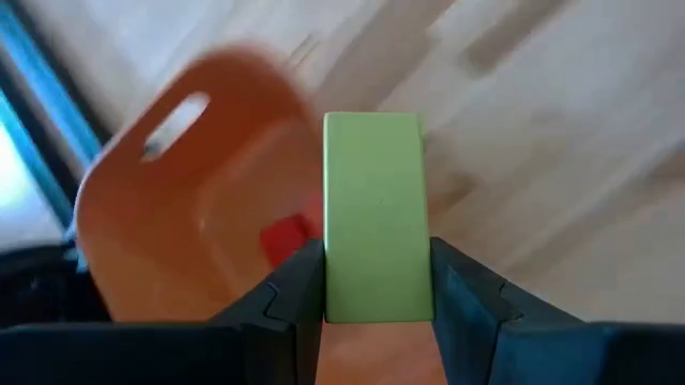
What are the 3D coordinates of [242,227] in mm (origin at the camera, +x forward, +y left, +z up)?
(243, 72, -22)

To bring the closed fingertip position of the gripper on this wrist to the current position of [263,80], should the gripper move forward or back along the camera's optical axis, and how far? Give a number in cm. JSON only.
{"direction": "forward", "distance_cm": 6.5}

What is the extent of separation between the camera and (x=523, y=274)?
0.191m

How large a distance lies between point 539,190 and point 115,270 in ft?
0.797

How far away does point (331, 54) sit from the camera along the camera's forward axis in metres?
0.224

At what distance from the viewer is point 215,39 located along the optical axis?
0.829 feet

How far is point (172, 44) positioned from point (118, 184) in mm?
130

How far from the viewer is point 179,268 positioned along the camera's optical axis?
23.1 cm

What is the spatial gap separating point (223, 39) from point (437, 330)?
0.807 feet

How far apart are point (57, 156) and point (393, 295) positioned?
329mm

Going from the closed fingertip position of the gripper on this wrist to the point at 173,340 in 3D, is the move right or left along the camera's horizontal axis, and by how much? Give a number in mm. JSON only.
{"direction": "left", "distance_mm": 27}

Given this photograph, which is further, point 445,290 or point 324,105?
point 324,105

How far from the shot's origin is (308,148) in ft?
0.746

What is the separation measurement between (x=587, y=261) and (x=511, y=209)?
46mm

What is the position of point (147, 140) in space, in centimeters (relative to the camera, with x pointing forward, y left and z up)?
(18.7, 10.7, 3.0)

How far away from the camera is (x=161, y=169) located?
0.690 ft

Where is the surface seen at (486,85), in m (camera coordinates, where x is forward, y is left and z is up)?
(0.195, -0.080, 0.062)

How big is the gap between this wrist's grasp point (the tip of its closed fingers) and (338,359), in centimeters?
14.3

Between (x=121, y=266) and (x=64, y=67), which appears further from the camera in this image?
(x=64, y=67)

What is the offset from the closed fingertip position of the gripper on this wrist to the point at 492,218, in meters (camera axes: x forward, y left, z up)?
(0.086, -0.073, 0.006)

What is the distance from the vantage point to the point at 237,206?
0.801 feet

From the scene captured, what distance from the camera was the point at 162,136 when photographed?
197 millimetres

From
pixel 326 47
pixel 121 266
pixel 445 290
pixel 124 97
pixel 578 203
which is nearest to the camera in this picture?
pixel 445 290

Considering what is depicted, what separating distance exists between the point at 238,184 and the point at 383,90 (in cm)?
11.8

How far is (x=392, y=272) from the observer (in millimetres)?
94

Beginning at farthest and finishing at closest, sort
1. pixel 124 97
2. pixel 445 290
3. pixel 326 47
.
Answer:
pixel 124 97, pixel 326 47, pixel 445 290

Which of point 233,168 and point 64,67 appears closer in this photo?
point 233,168
